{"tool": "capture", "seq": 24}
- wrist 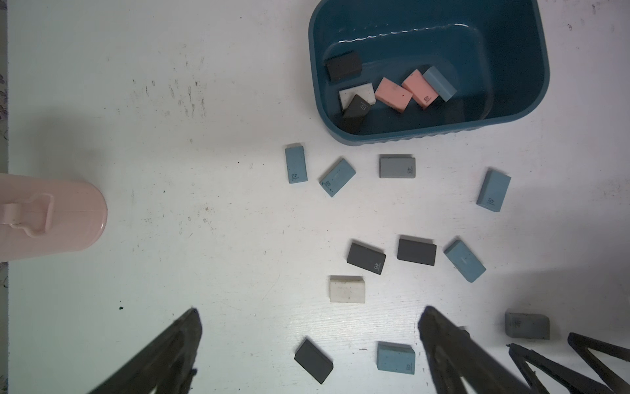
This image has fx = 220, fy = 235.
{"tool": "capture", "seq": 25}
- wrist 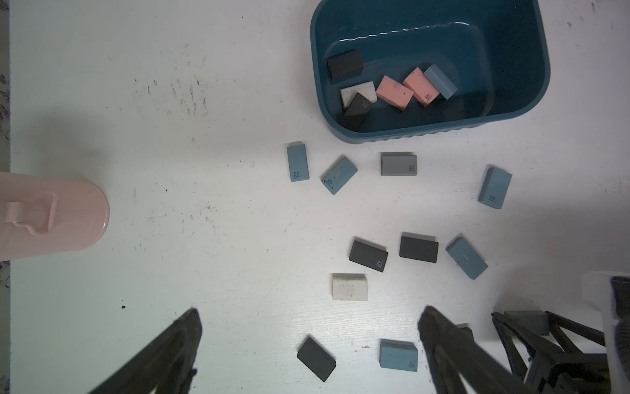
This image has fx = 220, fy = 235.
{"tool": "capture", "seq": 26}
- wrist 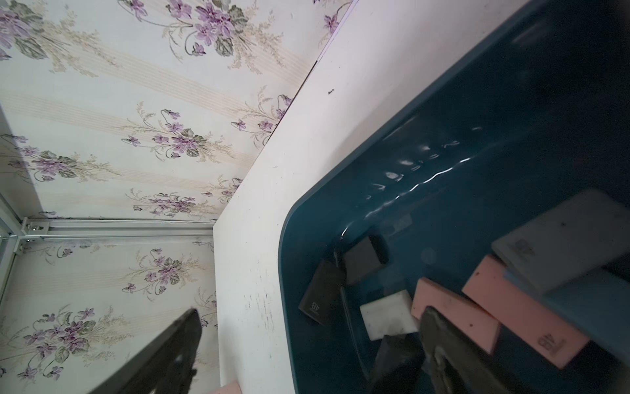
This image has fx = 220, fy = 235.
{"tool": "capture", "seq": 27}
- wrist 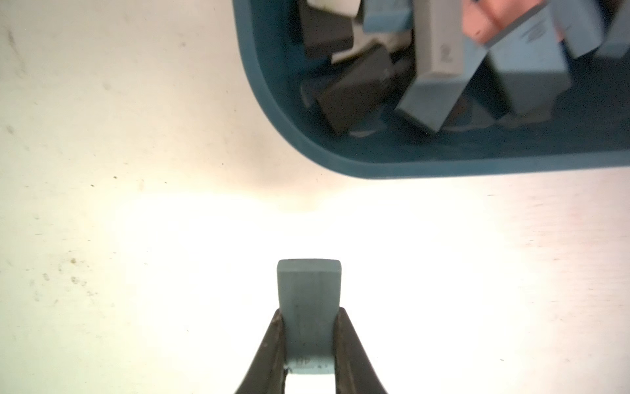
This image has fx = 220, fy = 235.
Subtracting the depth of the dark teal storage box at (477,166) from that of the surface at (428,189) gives 6.7 cm.
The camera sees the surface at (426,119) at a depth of 11.9 cm.
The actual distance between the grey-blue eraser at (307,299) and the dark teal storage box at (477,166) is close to 7.8 cm.
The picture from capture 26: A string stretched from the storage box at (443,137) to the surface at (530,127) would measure 3.9 cm.
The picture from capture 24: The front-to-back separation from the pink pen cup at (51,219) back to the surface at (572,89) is 4.7 cm.
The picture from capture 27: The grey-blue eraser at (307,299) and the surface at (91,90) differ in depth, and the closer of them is the grey-blue eraser at (307,299).
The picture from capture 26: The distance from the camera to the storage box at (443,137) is 13.3 cm.
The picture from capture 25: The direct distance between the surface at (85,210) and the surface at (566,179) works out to 61.3 cm.
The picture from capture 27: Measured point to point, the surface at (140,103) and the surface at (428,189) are 19.6 cm apart.
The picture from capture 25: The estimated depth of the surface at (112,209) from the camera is 31.0 cm.
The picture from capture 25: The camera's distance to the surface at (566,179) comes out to 28.4 cm.
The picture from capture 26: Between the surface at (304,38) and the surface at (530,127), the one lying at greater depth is the surface at (304,38).
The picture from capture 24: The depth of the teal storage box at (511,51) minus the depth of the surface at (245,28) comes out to -5.6 cm.
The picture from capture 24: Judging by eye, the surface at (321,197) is 29.7 cm from the camera.
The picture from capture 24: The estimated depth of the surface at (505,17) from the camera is 25.9 cm.
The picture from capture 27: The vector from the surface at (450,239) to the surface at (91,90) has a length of 25.7 cm.
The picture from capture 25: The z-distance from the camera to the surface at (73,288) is 30.6 cm.
